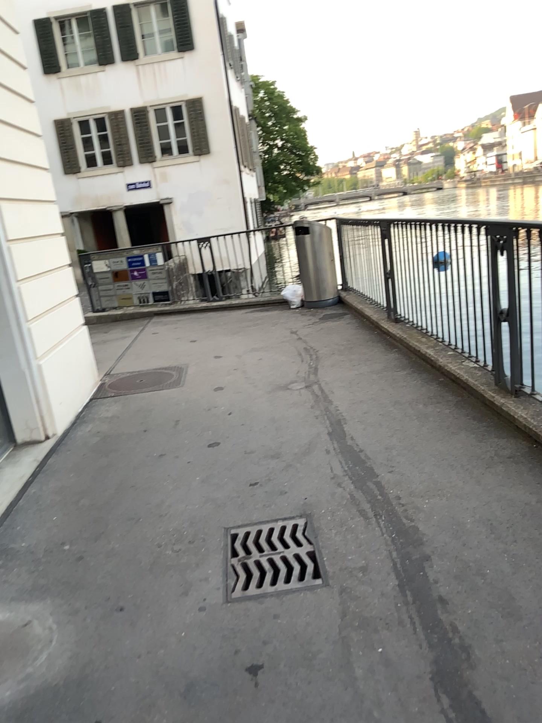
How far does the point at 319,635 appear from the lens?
2.03 m

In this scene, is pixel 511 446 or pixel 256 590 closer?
pixel 256 590

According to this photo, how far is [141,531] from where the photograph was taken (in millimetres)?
2861

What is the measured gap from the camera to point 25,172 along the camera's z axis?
4.37m

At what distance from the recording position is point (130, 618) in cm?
225

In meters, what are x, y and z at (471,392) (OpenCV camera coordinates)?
(1.33, 0.22, 4.01)

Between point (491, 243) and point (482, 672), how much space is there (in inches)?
93.8

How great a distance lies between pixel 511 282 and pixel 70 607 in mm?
2730

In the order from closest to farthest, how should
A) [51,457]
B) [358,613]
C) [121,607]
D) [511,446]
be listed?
[358,613] < [121,607] < [511,446] < [51,457]

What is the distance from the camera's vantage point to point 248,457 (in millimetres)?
3562

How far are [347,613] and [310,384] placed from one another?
8.96ft

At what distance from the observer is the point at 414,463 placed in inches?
124

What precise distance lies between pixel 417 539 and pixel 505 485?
1.91ft

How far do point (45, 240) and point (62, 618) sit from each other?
3260 mm

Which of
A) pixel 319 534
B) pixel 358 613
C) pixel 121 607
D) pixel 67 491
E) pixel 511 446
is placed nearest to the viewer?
pixel 358 613

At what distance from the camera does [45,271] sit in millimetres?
4684

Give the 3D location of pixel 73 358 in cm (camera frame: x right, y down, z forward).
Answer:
(-164, -1, 496)

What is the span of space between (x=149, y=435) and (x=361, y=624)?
2381 mm

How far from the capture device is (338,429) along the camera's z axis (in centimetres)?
380

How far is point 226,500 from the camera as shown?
3070 millimetres

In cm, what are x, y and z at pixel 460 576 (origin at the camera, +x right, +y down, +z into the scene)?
(69, 80, 221)

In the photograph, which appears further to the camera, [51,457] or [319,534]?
[51,457]

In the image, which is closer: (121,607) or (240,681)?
(240,681)
